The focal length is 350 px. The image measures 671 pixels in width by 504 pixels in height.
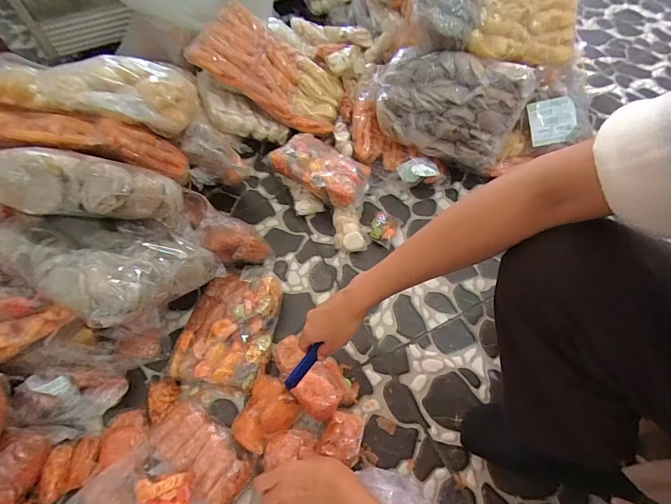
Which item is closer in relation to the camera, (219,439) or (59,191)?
(59,191)

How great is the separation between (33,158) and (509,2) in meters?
0.777

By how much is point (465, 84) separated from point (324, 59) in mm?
347

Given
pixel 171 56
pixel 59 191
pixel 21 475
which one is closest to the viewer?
pixel 59 191

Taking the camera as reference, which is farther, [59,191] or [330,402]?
[330,402]

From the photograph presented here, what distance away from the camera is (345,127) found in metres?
0.802

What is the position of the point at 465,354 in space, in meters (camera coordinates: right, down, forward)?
(0.213, 0.169, 0.580)

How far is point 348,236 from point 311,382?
0.900ft

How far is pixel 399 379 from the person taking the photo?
57.0cm

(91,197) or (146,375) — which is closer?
(91,197)

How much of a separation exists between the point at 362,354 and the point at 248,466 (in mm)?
230

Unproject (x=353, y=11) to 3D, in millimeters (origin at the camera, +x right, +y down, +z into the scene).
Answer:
(45, -612, 900)

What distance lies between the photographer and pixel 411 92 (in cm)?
68.3

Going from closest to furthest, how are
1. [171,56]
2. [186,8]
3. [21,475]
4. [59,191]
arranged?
1. [59,191]
2. [21,475]
3. [186,8]
4. [171,56]

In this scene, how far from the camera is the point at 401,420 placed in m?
0.536

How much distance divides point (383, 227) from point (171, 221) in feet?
1.255

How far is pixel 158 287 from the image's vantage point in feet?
1.551

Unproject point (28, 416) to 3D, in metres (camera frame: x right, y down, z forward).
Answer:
(-0.429, 0.230, 0.495)

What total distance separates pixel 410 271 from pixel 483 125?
465 mm

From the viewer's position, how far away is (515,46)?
659mm

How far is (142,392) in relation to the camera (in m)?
0.573

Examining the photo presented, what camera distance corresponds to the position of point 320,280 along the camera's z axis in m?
0.659

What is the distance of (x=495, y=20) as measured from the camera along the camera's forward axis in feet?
2.086
